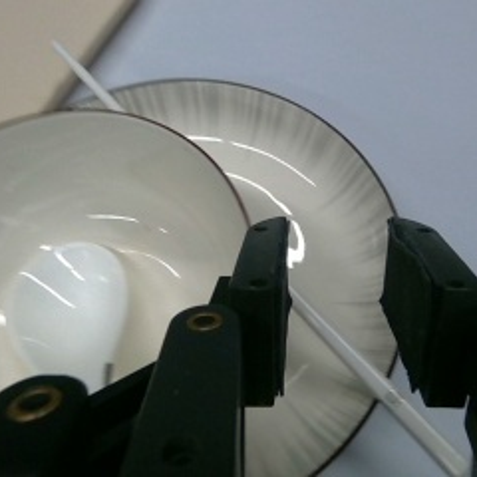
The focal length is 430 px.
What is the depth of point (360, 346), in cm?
17.1
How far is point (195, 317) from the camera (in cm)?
7.1
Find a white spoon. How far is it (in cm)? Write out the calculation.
Pixel: (68, 299)
Endpoints: (15, 291), (122, 327)
Apparent size = sqrt((122 - 15)**2 + (327 - 291)**2) = 113 px
Actual size ~ 4.3 cm
Distance = focal length * actual size / apparent size = 430 * 4.3 / 113 = 16.4 cm
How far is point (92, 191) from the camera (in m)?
0.161
